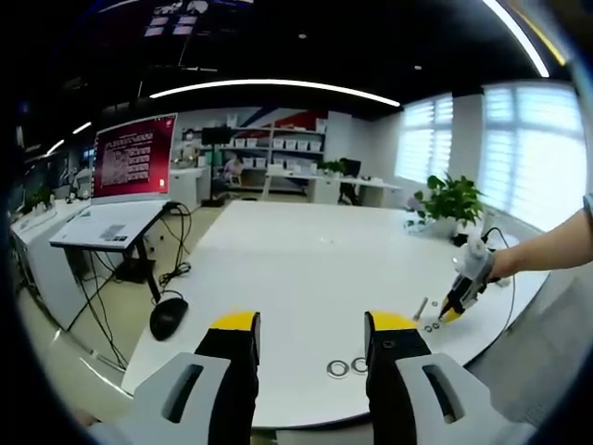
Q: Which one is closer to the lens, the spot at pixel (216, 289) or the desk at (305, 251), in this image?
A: the spot at pixel (216, 289)
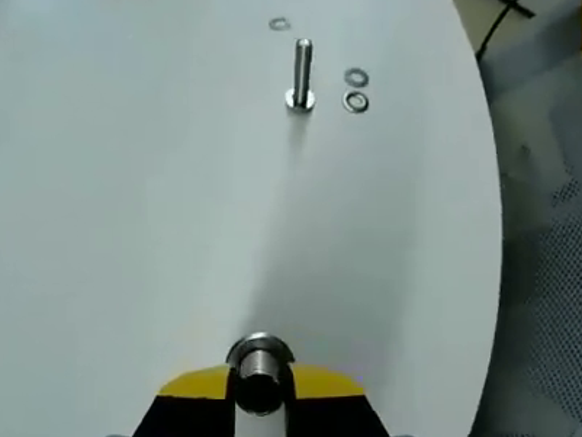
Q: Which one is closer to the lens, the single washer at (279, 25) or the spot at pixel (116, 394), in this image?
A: the spot at pixel (116, 394)
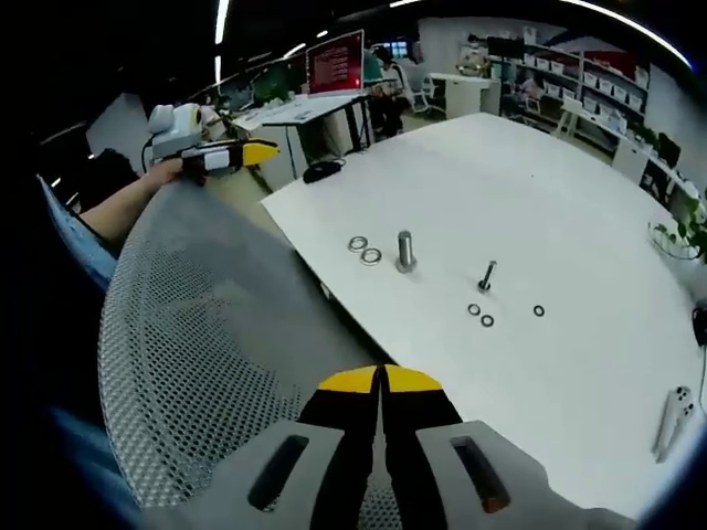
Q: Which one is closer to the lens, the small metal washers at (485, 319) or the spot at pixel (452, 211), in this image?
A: the small metal washers at (485, 319)
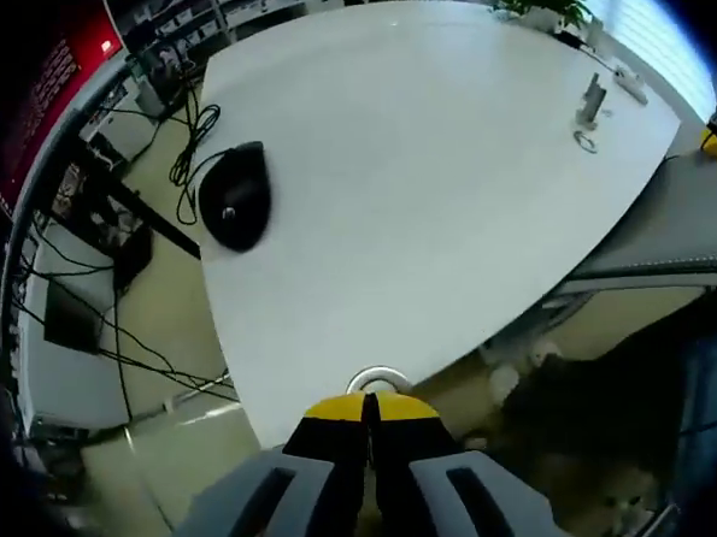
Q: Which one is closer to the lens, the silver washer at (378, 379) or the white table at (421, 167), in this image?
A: the silver washer
